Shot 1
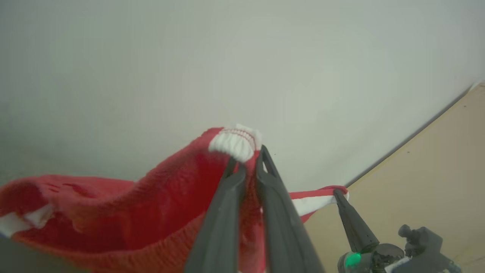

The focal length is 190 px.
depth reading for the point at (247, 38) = 35.2 centimetres
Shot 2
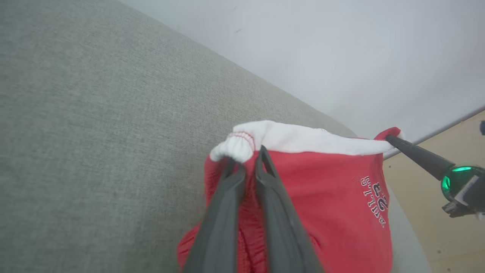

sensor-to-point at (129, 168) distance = 11.7 centimetres
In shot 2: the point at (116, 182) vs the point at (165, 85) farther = the point at (165, 85)
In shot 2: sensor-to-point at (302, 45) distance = 50.1 centimetres
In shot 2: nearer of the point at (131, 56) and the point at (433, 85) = the point at (131, 56)
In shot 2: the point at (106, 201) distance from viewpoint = 10.1 centimetres
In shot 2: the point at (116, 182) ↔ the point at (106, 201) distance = 1.3 centimetres
